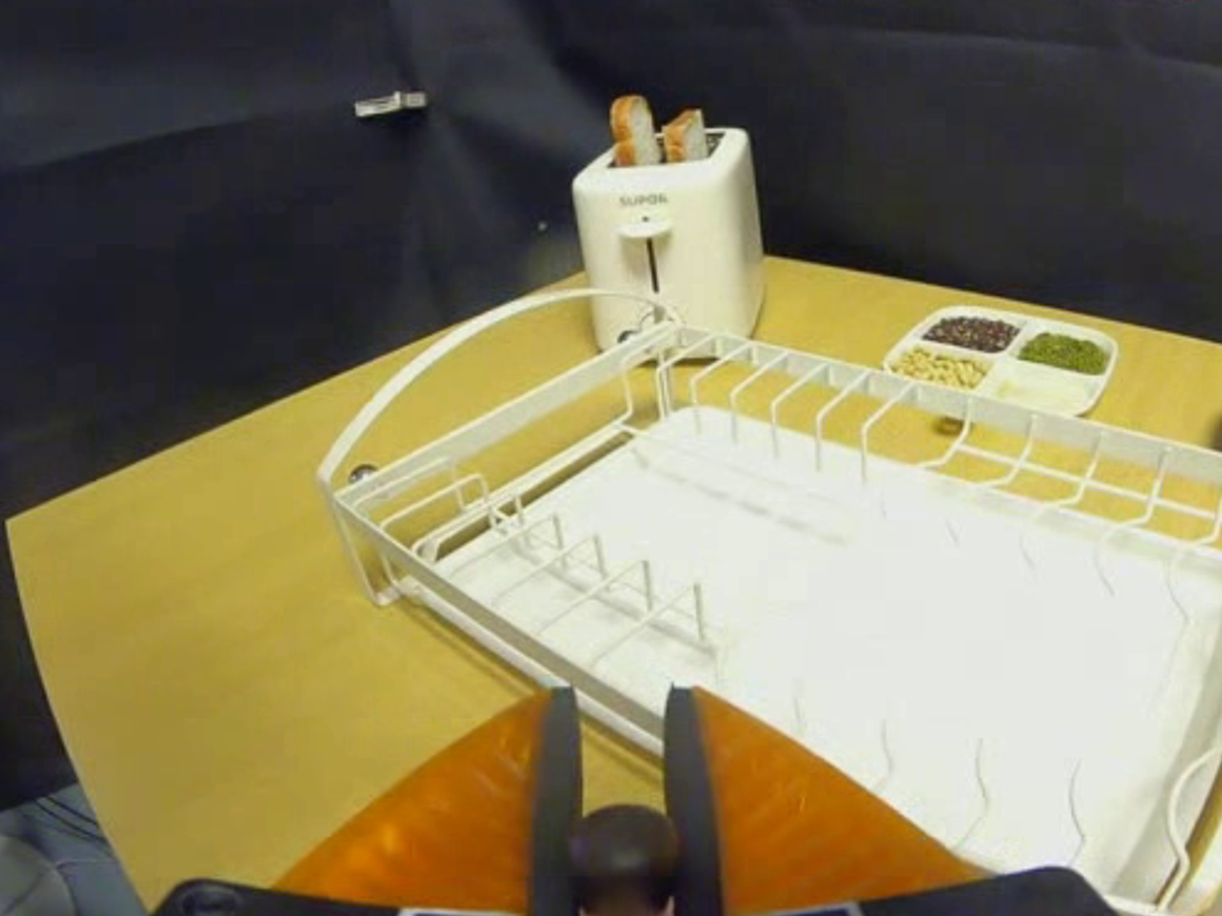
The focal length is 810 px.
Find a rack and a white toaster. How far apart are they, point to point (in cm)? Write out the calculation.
Rack: at (998, 593), depth ≈ 33.0 cm
White toaster: at (670, 216), depth ≈ 55.6 cm
Gap in the image plane ≈ 28.0 cm
Depth gap = 55.6 - 33.0 = 22.6 cm
Total distance = √(gap in the image plane² + depth gap²) = √(28.0² + 22.6²) = 36.0 cm
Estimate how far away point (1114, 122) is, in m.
0.586
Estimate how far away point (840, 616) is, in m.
0.333
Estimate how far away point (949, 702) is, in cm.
27.4
